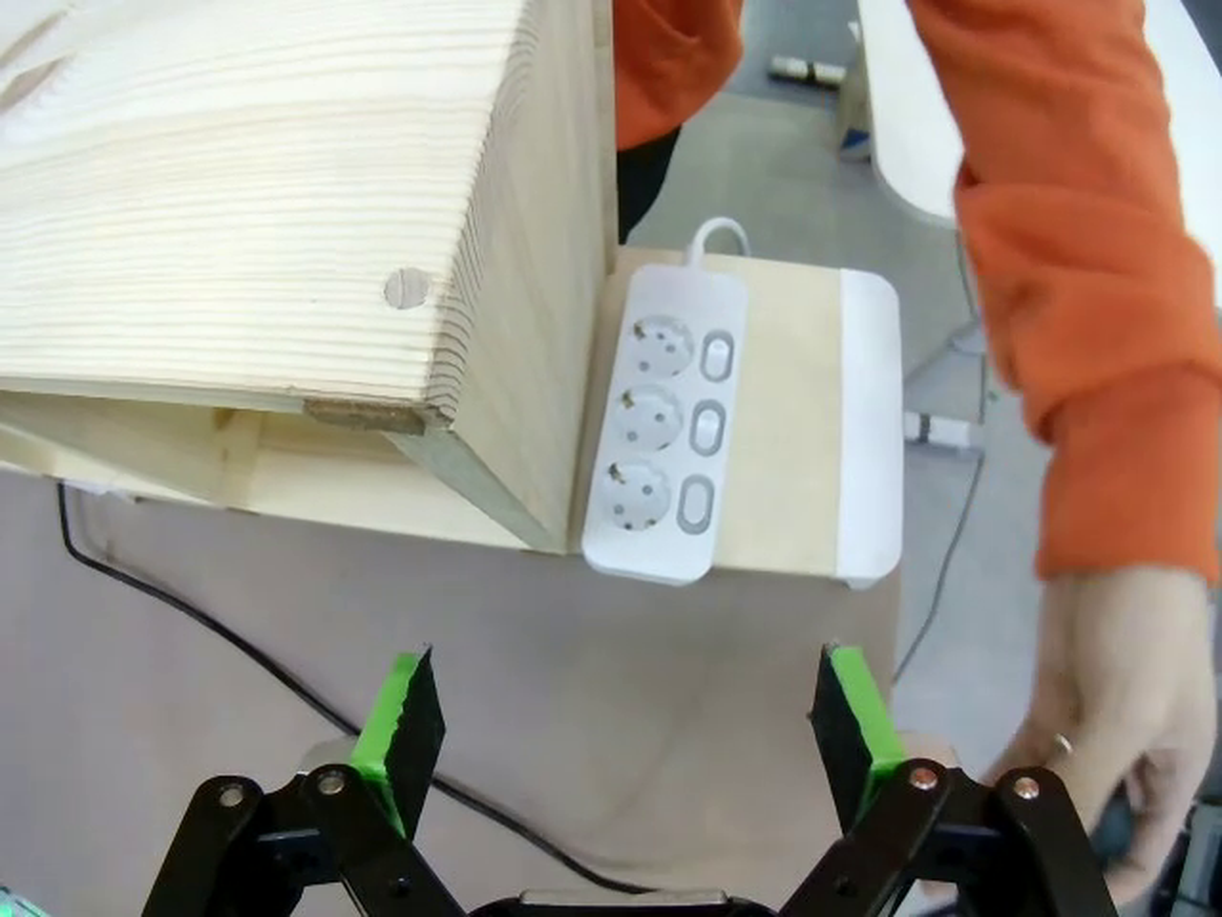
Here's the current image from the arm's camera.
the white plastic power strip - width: 2.7 inches.
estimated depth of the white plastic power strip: 14.5 inches.
